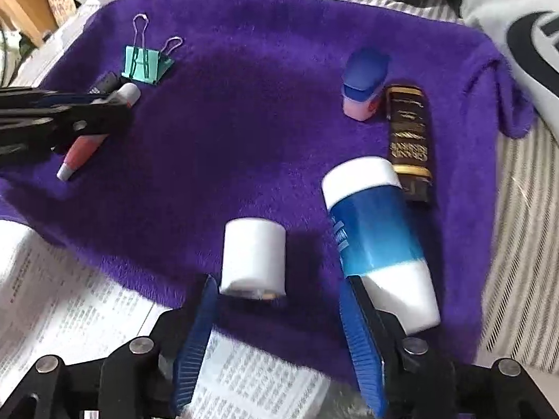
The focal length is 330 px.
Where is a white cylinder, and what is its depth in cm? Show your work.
Position in the image: (253, 259)
Edge pixels: (251, 299), (259, 218)
Span in pixels = sqrt((259 - 251)**2 + (299 - 218)**2) = 81 px
Physical span ~ 3.5 cm
Depth = focal length * physical span / span in pixels = 330 * 3.5 / 81 = 14.3 cm
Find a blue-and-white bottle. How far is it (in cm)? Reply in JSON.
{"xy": [378, 232], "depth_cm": 12.4}
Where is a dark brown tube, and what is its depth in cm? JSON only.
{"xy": [410, 142], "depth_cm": 16.5}
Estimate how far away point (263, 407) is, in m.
0.136
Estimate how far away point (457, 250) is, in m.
0.127
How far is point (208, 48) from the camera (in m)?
0.233
